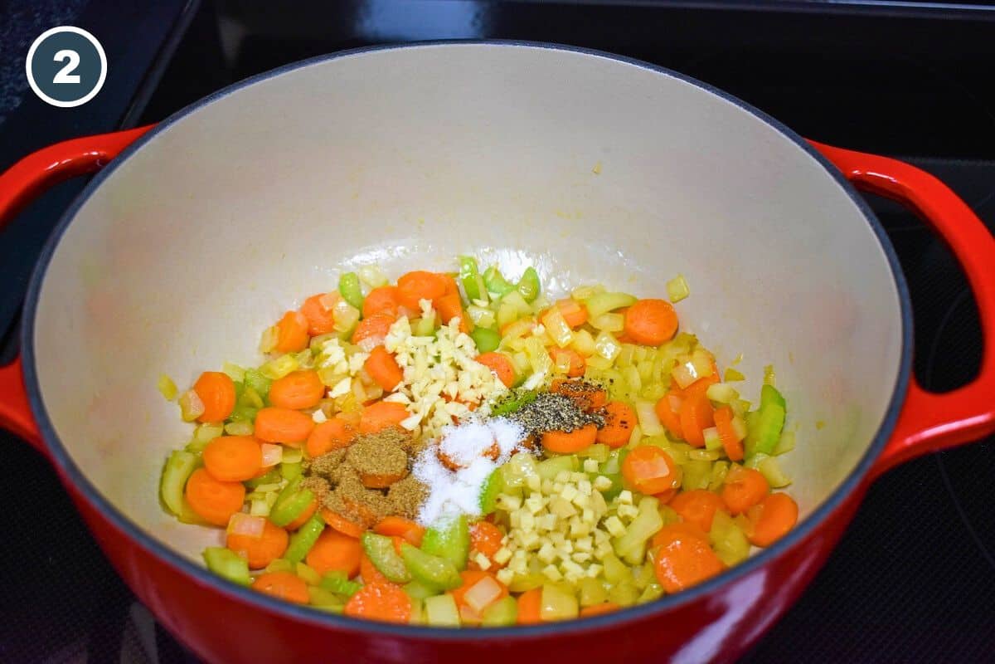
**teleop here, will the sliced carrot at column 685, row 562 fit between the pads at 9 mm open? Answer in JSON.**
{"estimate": false}

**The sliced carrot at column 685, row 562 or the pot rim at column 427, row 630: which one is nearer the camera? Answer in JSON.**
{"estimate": "pot rim"}

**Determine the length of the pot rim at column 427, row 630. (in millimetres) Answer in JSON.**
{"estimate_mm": 240}

